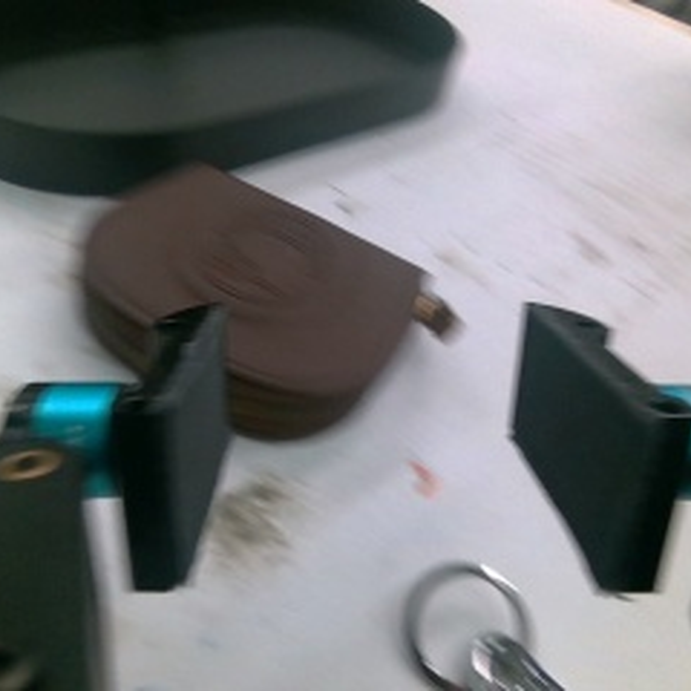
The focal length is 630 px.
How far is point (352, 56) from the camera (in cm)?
39.9
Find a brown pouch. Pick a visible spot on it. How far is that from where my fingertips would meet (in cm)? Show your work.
Where the fingertips would meet: at (370, 387), depth ≈ 11.4 cm
Brown pouch: at (200, 243), depth ≈ 20.4 cm
Ahead = object depth − fingertip depth = 20.4 − 11.4 = 9.0 cm
Right of the fingertips ≈ -4.8 cm
Down from the fingertips ≈ -4.1 cm
Distance = √(ahead² + right² + down²) = √(9.0² + (-4.8)² + (-4.1)²) = 11.0 cm
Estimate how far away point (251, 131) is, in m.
0.274
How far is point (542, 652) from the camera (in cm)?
16.0
